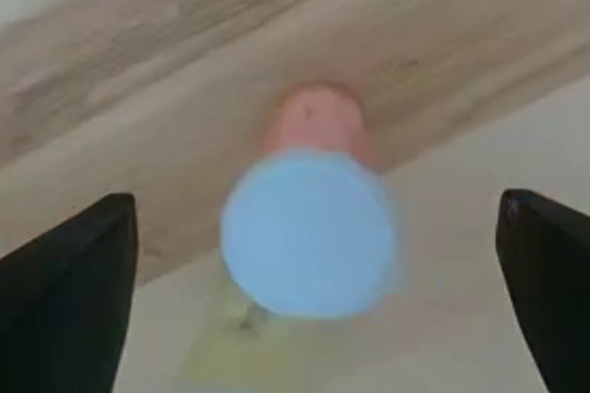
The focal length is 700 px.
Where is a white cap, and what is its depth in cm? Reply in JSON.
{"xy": [312, 235], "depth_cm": 10.4}
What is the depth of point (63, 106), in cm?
17.1
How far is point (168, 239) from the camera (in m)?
0.176
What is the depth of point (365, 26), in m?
0.158
